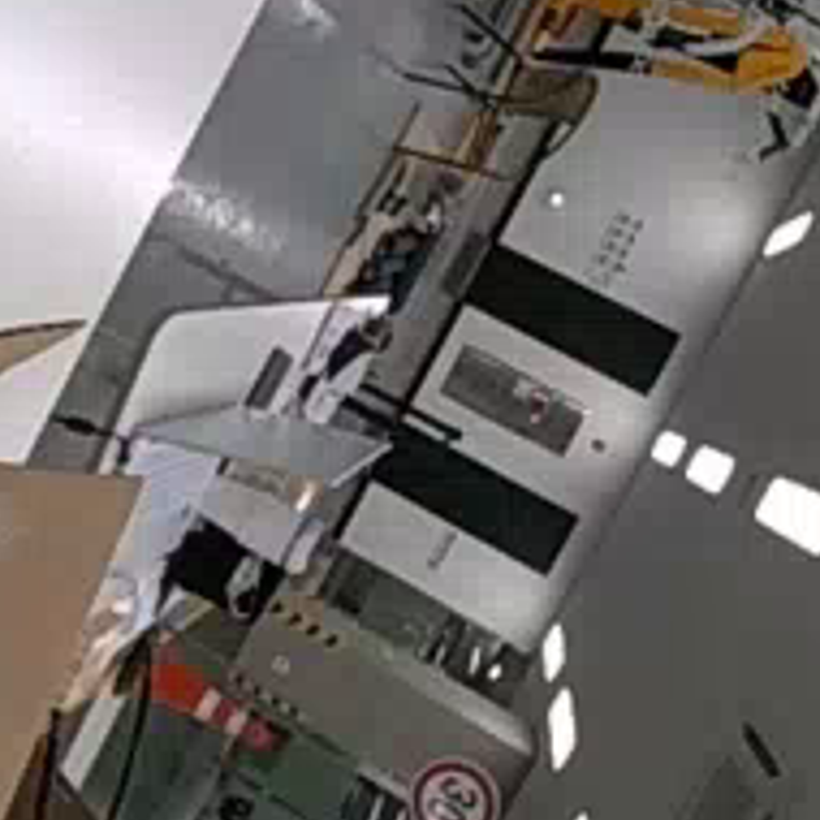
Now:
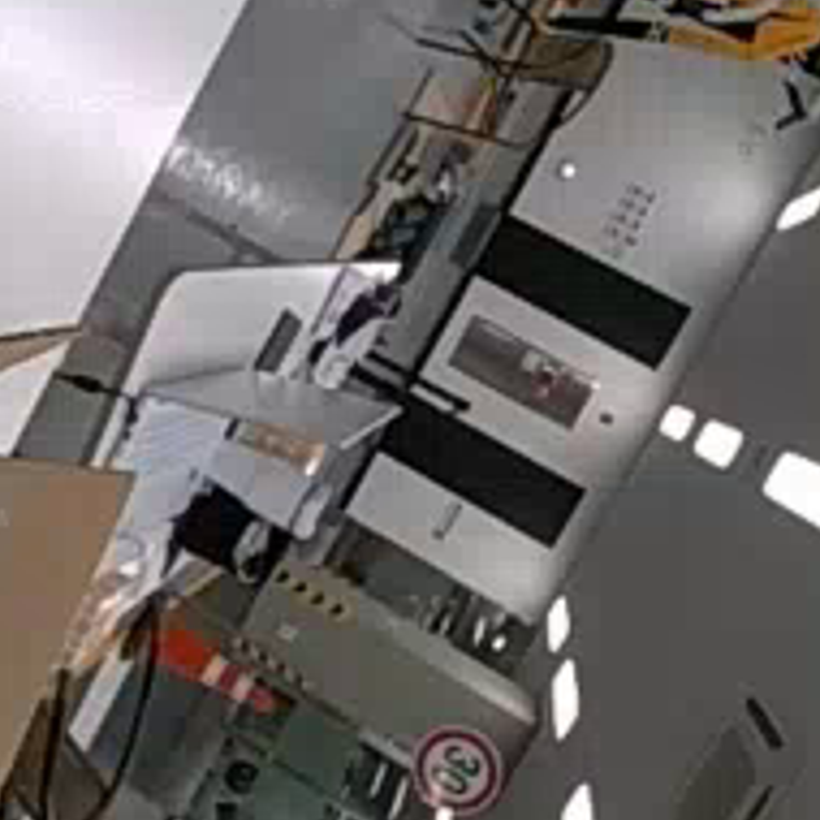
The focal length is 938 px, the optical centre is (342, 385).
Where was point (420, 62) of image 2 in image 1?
[409, 96]
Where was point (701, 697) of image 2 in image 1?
[698, 725]
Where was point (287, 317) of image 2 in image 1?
[277, 353]
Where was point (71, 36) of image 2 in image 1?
[64, 101]
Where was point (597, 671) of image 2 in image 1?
[594, 698]
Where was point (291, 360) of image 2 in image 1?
[282, 396]
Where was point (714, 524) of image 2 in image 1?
[706, 550]
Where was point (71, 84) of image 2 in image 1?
[64, 145]
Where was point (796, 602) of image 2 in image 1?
[790, 628]
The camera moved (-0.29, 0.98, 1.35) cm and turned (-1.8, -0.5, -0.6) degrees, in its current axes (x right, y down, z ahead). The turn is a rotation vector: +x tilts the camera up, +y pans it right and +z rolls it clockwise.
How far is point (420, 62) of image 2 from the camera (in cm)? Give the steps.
Same point in image 1: (409, 96)
Lens distortion: small
Corrected for the turn = (409, 96) rotated by (1.8, 0.5, 0.6) degrees = (421, 64)
Disparity in y = 64 - 62 = 2 px, too small to triangulate
Estimated depth ≈ 416.2 cm
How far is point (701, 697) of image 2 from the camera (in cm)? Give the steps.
Same point in image 1: (698, 725)
Lens distortion: small
Corrected for the turn = (698, 725) rotated by (1.8, 0.5, 0.6) degrees = (700, 697)
Disparity in x = 700 - 701 = -1 px, too small to triangulate
Estimated depth ≈ 481.9 cm
